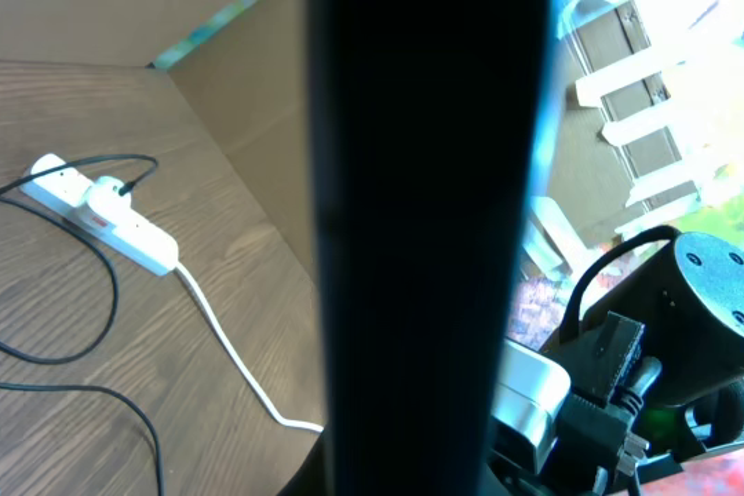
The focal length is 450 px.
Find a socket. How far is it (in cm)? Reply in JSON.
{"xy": [62, 190], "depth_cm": 52.6}
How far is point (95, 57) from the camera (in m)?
0.72
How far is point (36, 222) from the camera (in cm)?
50.7
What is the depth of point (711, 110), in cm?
90.9
